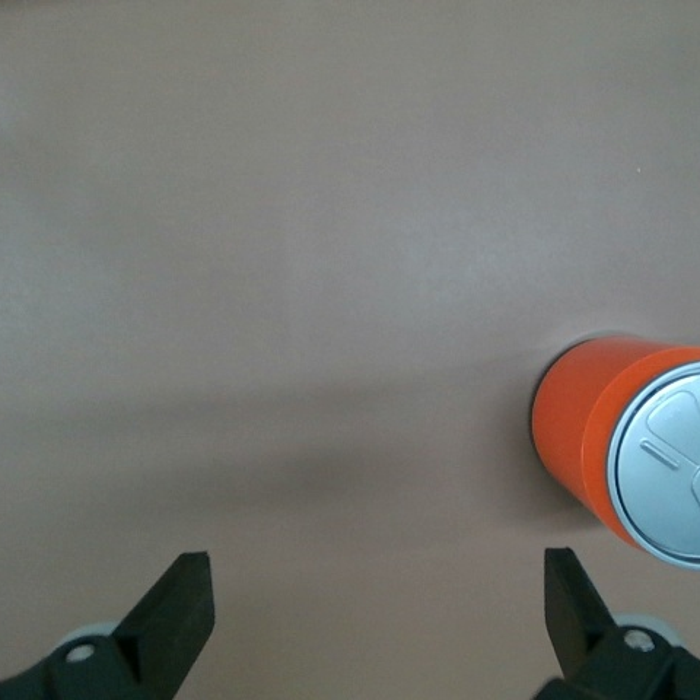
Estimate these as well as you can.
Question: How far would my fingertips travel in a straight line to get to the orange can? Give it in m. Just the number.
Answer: 0.338

